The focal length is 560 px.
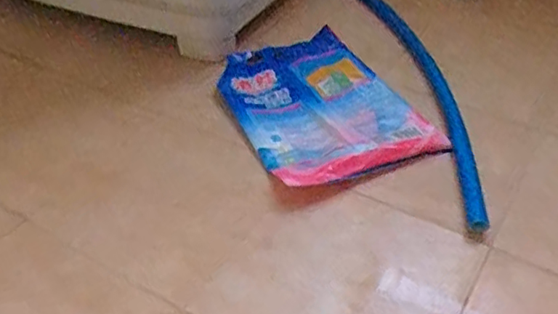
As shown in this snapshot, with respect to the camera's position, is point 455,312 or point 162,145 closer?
point 455,312

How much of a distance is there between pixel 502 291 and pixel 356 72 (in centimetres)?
50.1

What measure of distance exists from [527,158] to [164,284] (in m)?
0.619

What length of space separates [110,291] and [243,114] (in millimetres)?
406

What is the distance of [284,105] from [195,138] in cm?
17.5

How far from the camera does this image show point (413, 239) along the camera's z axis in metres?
0.783

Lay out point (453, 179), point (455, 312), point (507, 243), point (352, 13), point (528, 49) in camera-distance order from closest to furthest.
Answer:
point (455, 312) → point (507, 243) → point (453, 179) → point (528, 49) → point (352, 13)

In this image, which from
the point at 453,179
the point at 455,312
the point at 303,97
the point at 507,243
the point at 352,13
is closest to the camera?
the point at 455,312

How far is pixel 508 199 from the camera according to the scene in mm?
840

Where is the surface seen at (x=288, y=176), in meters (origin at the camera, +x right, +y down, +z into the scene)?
(0.014, 0.030, 0.856)

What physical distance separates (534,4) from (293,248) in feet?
2.933

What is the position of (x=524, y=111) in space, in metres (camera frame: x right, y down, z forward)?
(0.456, -0.085, 1.050)

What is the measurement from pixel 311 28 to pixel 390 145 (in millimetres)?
505

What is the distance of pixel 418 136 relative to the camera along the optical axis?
0.938m

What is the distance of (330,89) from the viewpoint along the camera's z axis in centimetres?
105.6

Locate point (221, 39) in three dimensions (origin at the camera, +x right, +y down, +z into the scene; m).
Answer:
(-0.115, -0.234, 1.126)

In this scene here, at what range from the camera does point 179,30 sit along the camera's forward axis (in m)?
1.056

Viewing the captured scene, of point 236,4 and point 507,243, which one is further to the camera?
point 236,4

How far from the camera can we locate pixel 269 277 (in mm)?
754

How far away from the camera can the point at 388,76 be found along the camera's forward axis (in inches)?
43.49

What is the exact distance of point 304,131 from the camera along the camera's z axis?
967 millimetres

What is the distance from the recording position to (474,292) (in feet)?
2.369

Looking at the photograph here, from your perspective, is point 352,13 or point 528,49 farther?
point 352,13
